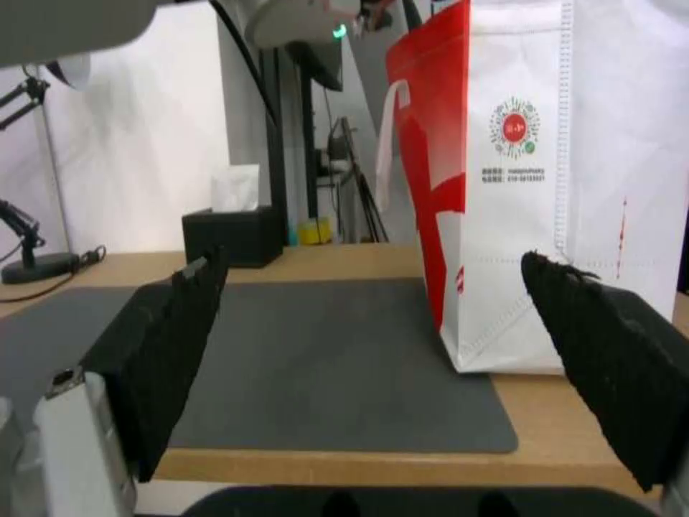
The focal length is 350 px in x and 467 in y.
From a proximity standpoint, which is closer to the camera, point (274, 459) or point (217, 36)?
point (274, 459)

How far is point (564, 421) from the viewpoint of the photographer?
13.06 inches

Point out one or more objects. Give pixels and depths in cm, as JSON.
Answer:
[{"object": "bag", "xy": [573, 179], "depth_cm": 34.2}]

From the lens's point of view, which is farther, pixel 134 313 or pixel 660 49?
pixel 660 49

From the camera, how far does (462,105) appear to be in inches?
14.14

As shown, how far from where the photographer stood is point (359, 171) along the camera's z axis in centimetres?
283.1

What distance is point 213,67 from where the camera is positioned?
0.924 m

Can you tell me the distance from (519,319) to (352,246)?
58.3 centimetres

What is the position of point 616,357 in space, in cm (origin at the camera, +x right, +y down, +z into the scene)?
(7.0, 1.9, 8.9)

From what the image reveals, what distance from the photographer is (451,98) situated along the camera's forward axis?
0.369m

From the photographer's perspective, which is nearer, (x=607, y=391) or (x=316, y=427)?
(x=607, y=391)

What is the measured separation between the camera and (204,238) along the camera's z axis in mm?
814

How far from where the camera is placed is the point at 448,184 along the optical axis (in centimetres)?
37.8

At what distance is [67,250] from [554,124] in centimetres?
125.8

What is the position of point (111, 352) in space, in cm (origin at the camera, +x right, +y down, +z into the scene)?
(-5.1, 1.6, 7.5)

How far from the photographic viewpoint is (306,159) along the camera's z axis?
1.556m

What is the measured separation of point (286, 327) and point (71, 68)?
724mm

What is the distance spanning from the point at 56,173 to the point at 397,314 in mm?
1069
